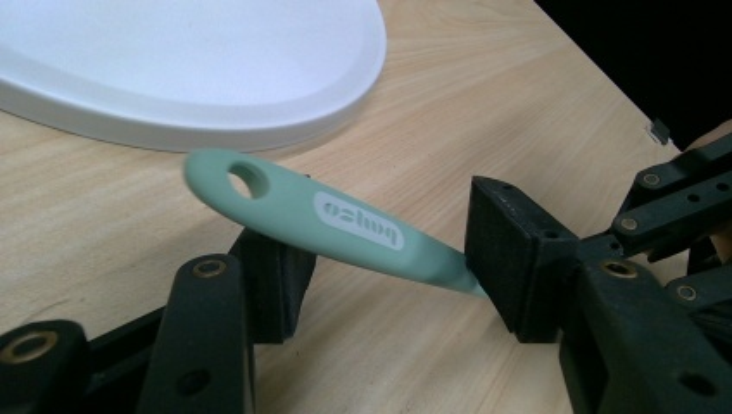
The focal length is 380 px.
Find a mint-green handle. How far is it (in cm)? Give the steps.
Position in the image: (346, 225)
Edge pixels: (324, 255), (348, 196)
Apparent span = √((348 − 324)² + (255 − 196)²) = 64 px
Physical span ≈ 1.4 cm
Depth = focal length × physical span ÷ apparent span = 380 × 1.4 ÷ 64 = 8.3 cm
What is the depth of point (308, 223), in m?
0.073
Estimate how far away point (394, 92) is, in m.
0.200
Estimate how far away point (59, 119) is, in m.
0.105
